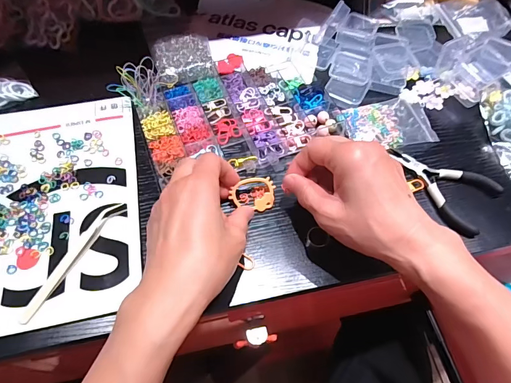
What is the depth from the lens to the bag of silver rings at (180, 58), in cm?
43.9
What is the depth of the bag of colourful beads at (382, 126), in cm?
39.4
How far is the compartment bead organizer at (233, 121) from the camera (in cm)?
39.0
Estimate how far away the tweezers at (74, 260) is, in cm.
30.7
